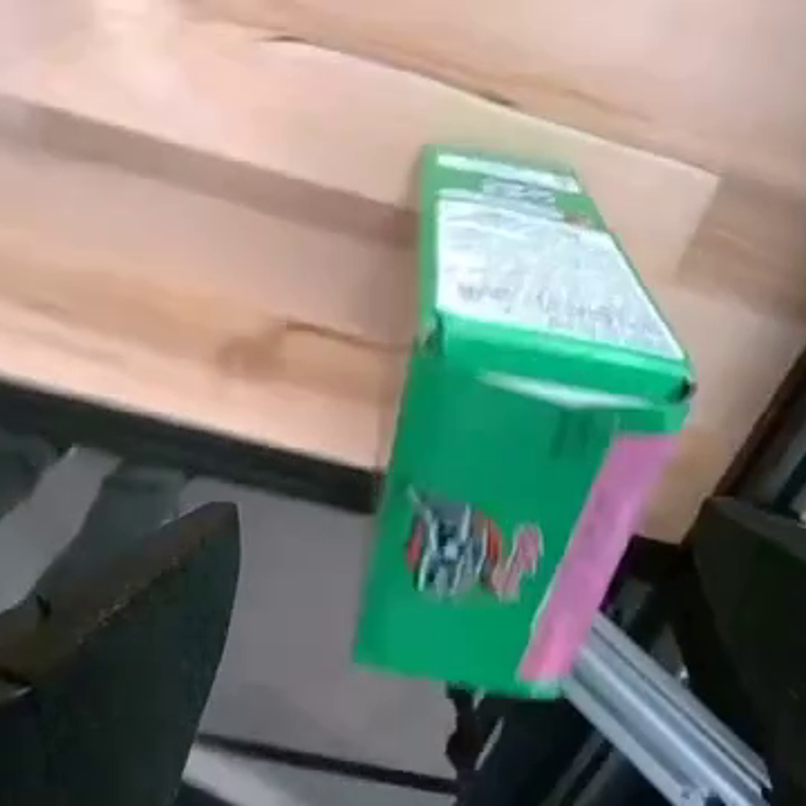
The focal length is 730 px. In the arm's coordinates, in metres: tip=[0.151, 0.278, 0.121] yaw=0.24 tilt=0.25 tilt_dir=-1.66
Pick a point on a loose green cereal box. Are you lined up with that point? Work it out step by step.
Loose green cereal box: pixel (540, 428)
Spot straight below the gripper: (478, 504)
Offset right in the image ≈ 0.009 m
Offset up in the image ≈ 0.014 m
Image right, in the arm's axes = (cos(yaw), sin(yaw)) = (cos(0.24), sin(0.24)) = (0.971, 0.238)
Image up, in the arm's axes = (-sin(yaw), cos(yaw)) = (-0.238, 0.971)
Move = offset right × image right + offset up × image up = 0.009 × (0.971, 0.238) + 0.014 × (-0.238, 0.971) = (0.005, 0.016) m
New position = tip + move = (0.151, 0.278) + (0.005, 0.016) = (0.156, 0.294) m
Distance to move = √(0.005² + 0.016²) = 0.017 m
Lined up (within 0.02 m)? 0.017 < 0.02, so yes
